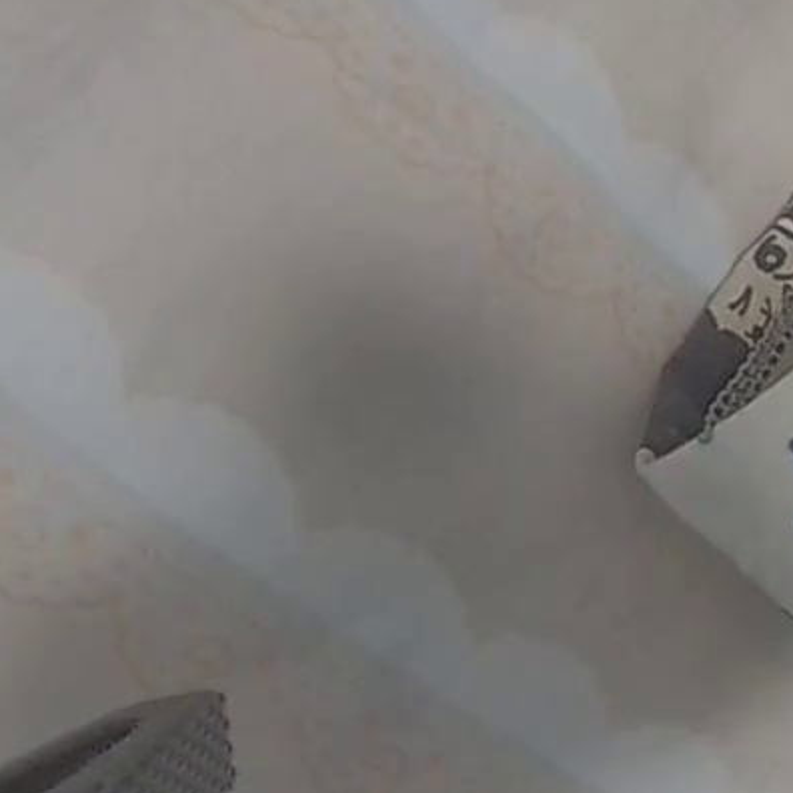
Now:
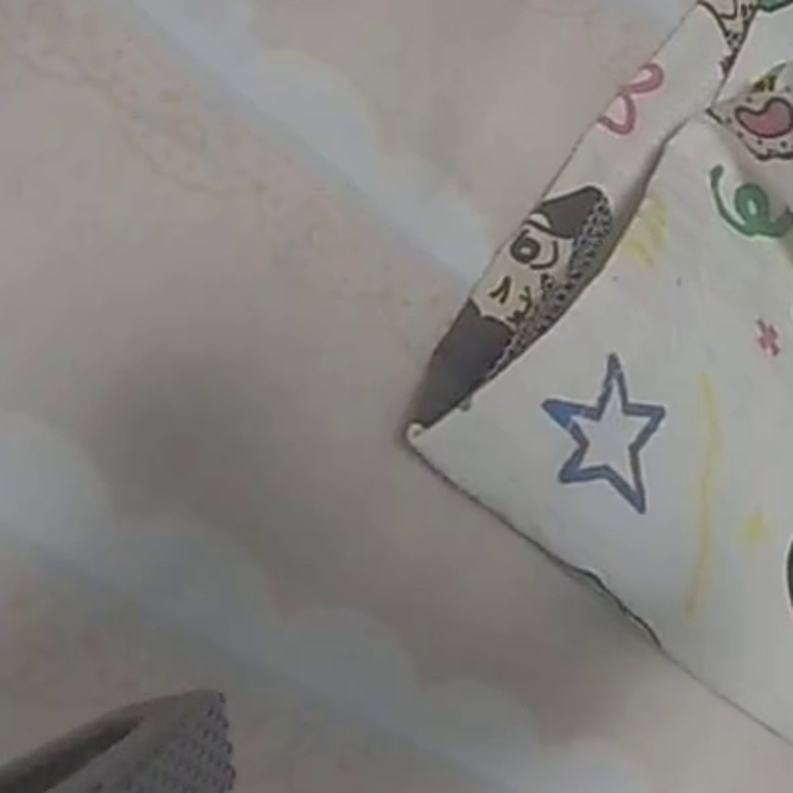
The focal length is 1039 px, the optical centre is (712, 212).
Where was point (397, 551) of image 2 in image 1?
[604, 582]
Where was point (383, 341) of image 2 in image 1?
[612, 350]
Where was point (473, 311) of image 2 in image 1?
[709, 322]
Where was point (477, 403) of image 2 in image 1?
[719, 435]
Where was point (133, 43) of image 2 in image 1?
out of view
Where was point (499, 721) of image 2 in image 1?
[690, 771]
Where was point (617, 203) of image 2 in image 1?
out of view
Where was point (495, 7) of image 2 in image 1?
out of view
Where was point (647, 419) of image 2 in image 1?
out of view
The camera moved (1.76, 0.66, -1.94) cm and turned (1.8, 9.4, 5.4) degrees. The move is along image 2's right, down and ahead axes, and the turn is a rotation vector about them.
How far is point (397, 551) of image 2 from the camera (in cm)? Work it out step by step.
In image 1: (604, 582)
Lens distortion: too large to triangulate
Estimated depth ≈ 16.7 cm
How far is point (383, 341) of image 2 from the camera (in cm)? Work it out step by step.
In image 1: (612, 350)
Lens distortion: too large to triangulate
Estimated depth ≈ 17.4 cm
